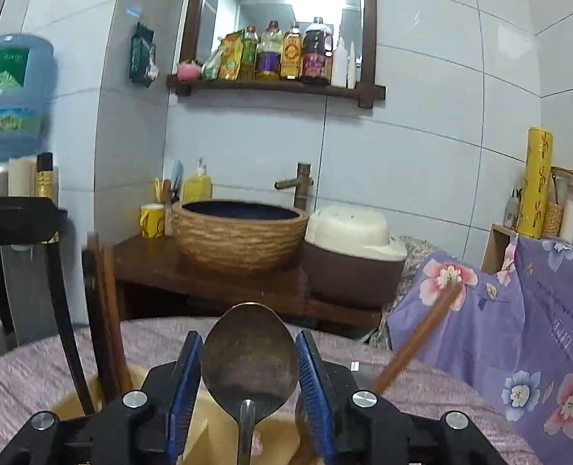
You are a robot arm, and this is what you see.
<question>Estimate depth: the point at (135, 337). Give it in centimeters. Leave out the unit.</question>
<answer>44.0</answer>
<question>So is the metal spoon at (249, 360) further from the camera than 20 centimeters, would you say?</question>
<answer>No</answer>
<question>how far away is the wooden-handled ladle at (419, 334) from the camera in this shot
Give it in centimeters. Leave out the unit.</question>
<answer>12.7</answer>
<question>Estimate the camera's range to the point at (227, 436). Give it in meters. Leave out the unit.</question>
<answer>0.161</answer>
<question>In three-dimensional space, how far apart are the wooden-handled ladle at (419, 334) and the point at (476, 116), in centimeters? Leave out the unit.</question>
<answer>116.1</answer>
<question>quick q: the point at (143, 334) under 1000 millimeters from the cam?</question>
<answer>Yes</answer>
